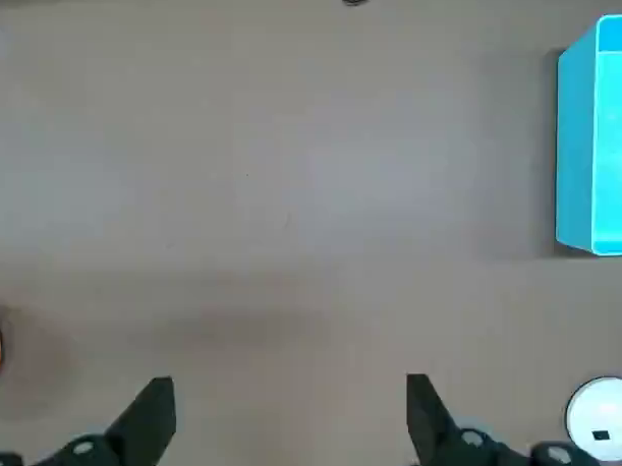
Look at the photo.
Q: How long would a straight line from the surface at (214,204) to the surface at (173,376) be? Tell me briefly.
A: Around 29.8 cm.
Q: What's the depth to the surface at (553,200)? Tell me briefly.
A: Looks like 62.5 cm.
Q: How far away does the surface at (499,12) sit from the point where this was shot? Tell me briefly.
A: It's 61.3 cm away.
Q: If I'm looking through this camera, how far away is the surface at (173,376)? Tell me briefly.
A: The depth is 65.5 cm.
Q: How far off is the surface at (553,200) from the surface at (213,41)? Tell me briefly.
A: The distance is about 59.9 cm.
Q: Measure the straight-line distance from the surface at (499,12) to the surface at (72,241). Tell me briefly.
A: It's about 77.5 cm.
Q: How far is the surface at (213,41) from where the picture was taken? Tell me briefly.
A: Its depth is about 62.6 cm.
